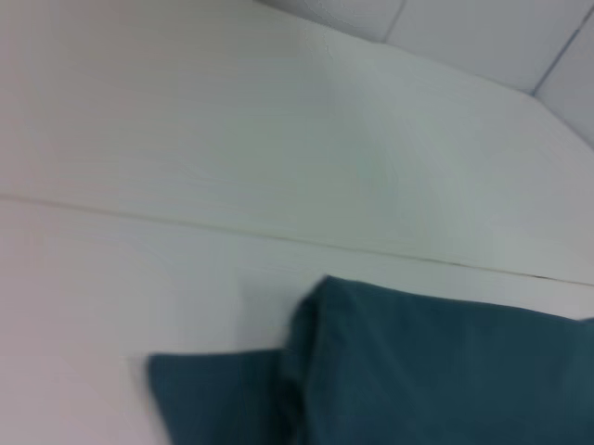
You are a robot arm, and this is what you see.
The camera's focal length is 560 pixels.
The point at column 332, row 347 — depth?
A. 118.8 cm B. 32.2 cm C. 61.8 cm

B

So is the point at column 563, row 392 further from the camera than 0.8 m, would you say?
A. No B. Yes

A

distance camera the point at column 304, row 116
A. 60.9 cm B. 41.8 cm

A

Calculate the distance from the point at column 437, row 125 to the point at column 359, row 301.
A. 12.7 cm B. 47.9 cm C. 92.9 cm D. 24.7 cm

B

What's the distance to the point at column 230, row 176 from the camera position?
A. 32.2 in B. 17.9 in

B

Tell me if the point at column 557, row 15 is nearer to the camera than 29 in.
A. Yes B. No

B

